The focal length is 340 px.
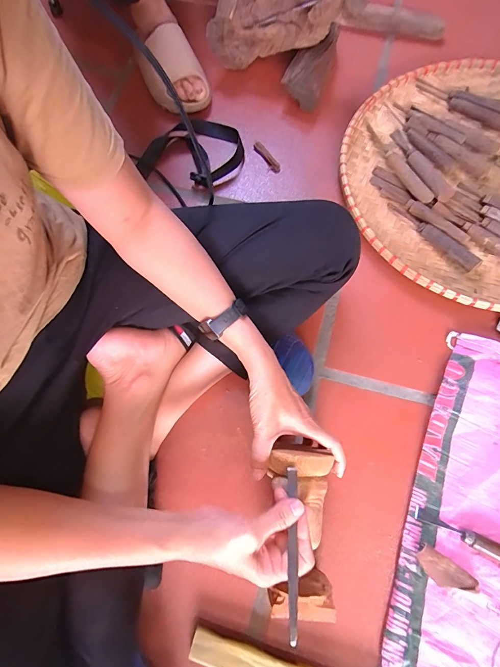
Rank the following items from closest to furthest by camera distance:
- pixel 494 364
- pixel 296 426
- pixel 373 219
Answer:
pixel 296 426, pixel 494 364, pixel 373 219

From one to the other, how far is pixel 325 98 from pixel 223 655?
87.1 cm

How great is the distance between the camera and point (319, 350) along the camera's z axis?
525 mm

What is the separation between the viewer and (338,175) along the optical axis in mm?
589

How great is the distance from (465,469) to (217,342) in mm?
378

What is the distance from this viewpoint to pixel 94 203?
1.107ft

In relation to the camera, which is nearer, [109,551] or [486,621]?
[109,551]

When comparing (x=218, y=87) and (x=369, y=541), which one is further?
(x=218, y=87)

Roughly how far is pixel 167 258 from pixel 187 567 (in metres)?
0.389

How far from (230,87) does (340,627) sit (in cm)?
88.9

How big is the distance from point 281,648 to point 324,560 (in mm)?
108

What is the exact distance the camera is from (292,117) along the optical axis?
654mm

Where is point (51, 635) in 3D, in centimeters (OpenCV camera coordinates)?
(-17.9, 27.2, 30.9)

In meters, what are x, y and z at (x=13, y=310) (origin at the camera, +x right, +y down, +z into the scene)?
(-0.197, -0.019, 0.285)

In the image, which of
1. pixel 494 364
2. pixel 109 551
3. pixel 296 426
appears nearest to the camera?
pixel 109 551

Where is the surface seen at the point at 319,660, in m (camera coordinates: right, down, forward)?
(0.083, 0.390, 0.409)

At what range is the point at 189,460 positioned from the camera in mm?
483

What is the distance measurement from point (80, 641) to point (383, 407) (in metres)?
0.429

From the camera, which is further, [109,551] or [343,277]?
[343,277]

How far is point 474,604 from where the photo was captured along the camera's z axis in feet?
1.379

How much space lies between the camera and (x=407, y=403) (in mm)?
498

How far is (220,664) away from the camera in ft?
1.309

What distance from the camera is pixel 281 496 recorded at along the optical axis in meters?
0.349
